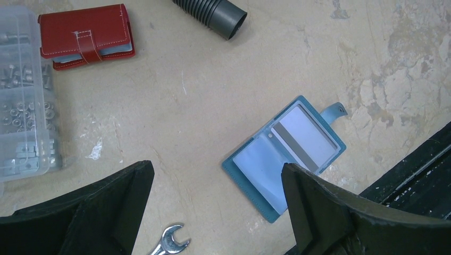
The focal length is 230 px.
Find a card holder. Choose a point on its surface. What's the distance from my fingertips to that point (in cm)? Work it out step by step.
Where the fingertips would meet: at (217, 166), depth ~ 14.8 cm
Card holder: at (86, 37), depth ~ 28.3 cm
Ahead = object depth - fingertip depth = 28.3 - 14.8 = 13.5 cm
Right of the fingertips ~ -16.9 cm
Down from the fingertips ~ -13.8 cm
Total distance = sqrt(ahead**2 + right**2 + down**2) = sqrt(13.5**2 + (-16.9)**2 + (-13.8)**2) = 25.7 cm
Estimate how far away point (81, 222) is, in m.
0.075
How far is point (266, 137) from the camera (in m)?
0.320
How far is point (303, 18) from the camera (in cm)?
36.7
